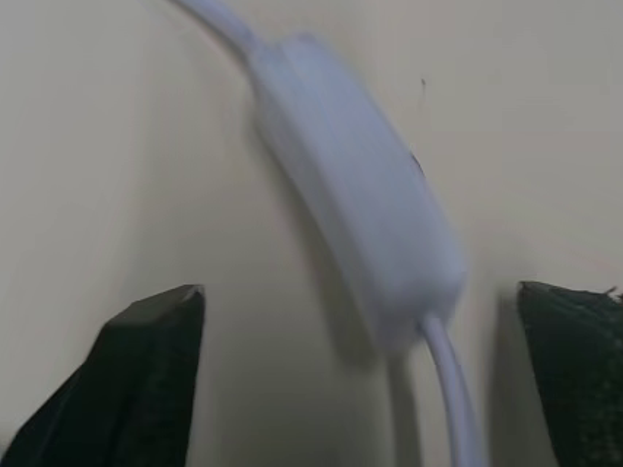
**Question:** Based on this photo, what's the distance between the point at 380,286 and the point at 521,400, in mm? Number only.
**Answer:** 34

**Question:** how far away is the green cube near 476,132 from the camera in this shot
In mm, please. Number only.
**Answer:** no green cube in view

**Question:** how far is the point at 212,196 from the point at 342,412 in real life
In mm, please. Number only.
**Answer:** 49

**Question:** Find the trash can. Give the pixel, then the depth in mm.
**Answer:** can't see any trash can

